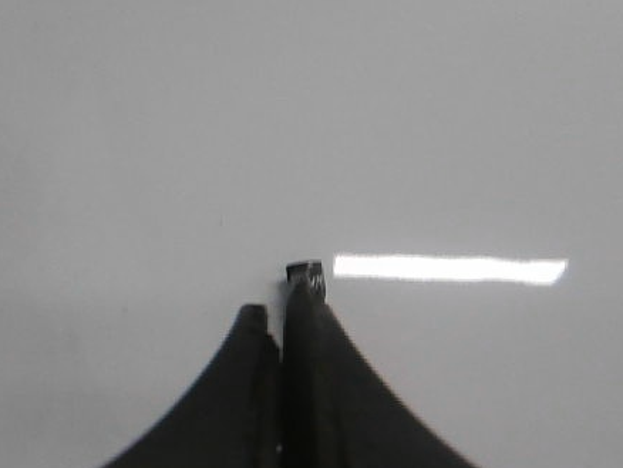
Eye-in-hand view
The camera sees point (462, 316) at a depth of seventeen inches.
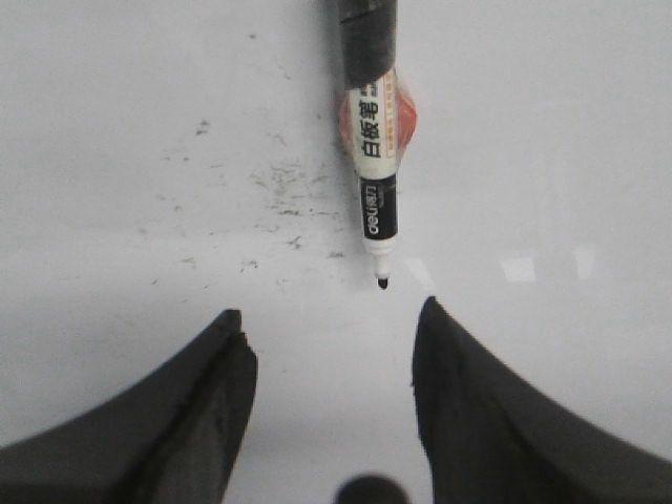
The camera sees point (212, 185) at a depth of nine inches.
